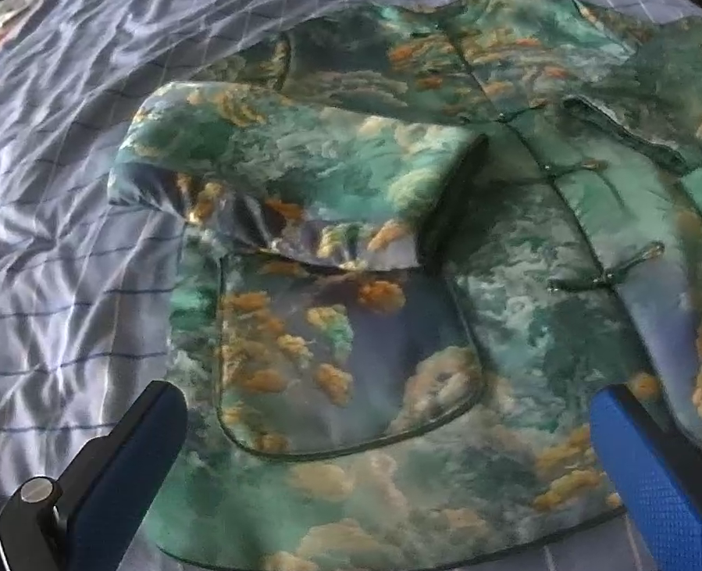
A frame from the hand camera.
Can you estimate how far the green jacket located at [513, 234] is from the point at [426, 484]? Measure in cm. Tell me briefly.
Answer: Straight line: 16.0 cm.
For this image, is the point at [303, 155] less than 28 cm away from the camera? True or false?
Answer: false
